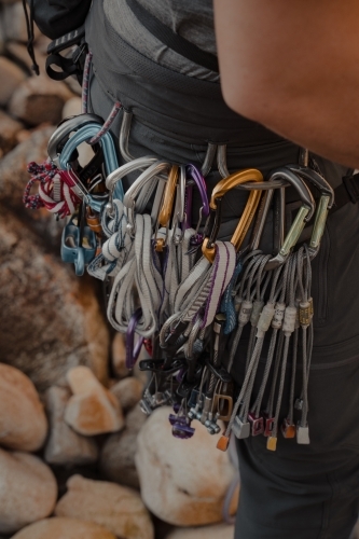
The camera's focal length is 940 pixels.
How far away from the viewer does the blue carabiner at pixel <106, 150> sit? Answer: 104.2 cm
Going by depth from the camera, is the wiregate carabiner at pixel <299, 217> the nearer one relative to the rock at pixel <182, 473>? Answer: yes
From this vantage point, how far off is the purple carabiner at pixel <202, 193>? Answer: 96.9 cm
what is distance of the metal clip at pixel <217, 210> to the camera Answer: 96.9 cm
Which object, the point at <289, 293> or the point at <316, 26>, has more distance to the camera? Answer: the point at <289, 293>
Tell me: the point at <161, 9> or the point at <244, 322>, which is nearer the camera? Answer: the point at <161, 9>
